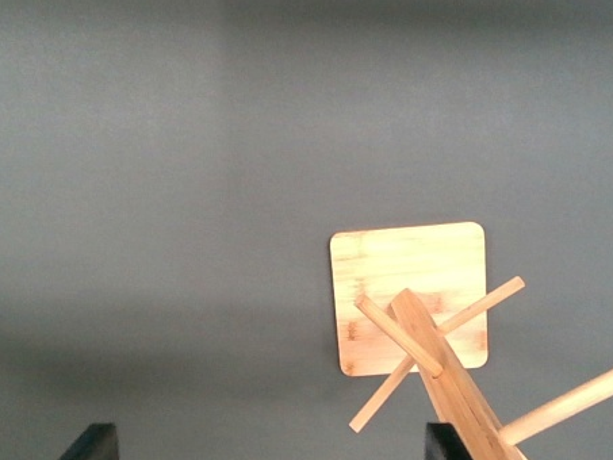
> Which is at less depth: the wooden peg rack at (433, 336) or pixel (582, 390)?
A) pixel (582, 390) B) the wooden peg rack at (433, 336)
A)
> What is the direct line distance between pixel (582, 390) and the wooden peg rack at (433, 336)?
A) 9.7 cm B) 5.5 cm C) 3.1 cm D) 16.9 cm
D)
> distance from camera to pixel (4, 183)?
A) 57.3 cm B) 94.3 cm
A)
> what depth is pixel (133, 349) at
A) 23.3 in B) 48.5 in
A)
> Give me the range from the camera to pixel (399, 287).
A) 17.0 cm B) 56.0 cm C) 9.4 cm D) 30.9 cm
B)
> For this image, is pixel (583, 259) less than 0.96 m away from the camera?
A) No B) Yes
B)
